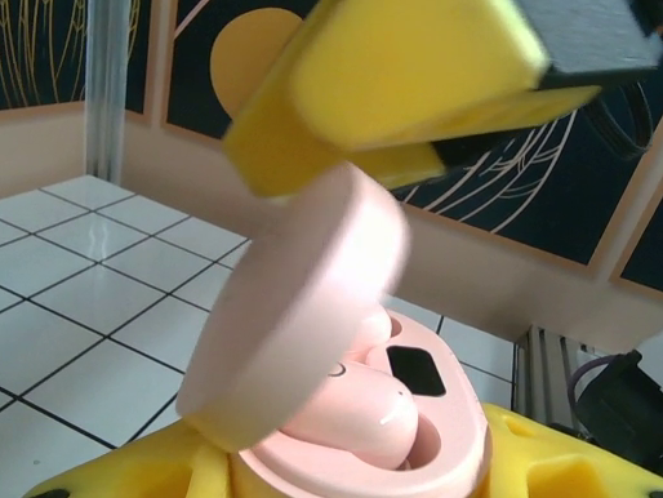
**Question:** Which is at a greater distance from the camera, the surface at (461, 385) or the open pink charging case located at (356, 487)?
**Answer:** the surface at (461, 385)

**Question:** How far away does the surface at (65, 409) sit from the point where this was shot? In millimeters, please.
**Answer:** 413 mm

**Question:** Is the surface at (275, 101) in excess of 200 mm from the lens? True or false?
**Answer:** false

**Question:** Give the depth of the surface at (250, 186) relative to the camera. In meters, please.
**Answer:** 0.110 m

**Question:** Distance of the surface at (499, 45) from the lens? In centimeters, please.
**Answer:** 7.7 cm

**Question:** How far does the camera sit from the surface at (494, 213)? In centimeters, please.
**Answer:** 69.3 cm

